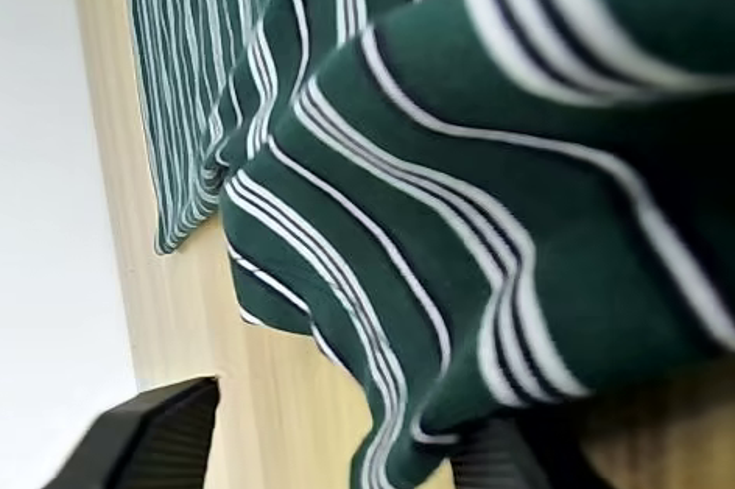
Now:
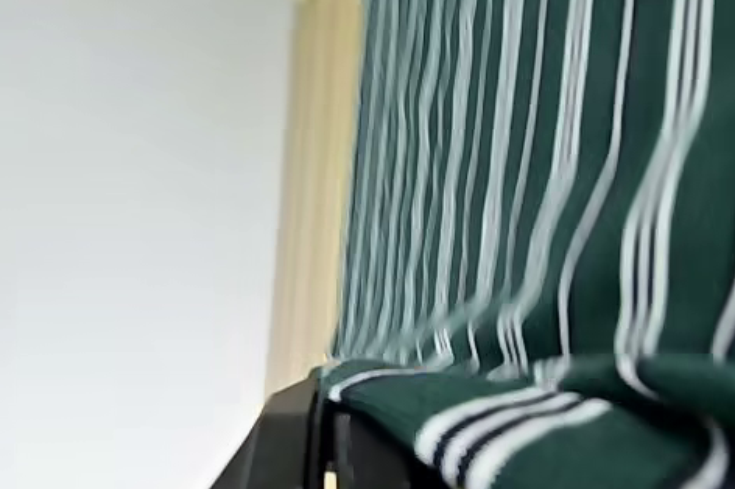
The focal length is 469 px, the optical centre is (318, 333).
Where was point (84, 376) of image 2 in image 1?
out of view
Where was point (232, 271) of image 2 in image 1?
[44, 214]
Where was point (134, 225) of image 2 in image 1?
out of view
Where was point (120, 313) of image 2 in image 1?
out of view
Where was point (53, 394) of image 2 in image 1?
out of view
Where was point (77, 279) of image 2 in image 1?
out of view
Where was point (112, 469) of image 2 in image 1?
out of view
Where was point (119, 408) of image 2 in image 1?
out of view
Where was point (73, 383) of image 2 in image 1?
out of view
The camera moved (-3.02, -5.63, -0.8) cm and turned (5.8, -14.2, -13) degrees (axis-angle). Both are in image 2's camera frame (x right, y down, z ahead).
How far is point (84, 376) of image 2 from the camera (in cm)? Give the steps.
Same point in image 1: out of view, so can't triangulate
Depth by eye ≈ 65.7 cm
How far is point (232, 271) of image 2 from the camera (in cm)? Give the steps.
Same point in image 1: (44, 214)
Lens distortion: small
Without the rotation = (44, 214) rotated by (-5.8, 14.2, 13) degrees = (210, 233)
Parallax in y = 233 − 271 = -38 px
Pixels from centre = 233 − 333 = -100 px
Depth = (focal length × move down − pixels from centre × move ahead) ÷ parallax = (469 × (-5.63) − (-100) × (-0.8)) ÷ (-38) = (-2640.47 − 80) ÷ (-38) = -2720.47 ÷ (-38) = 71.6 cm
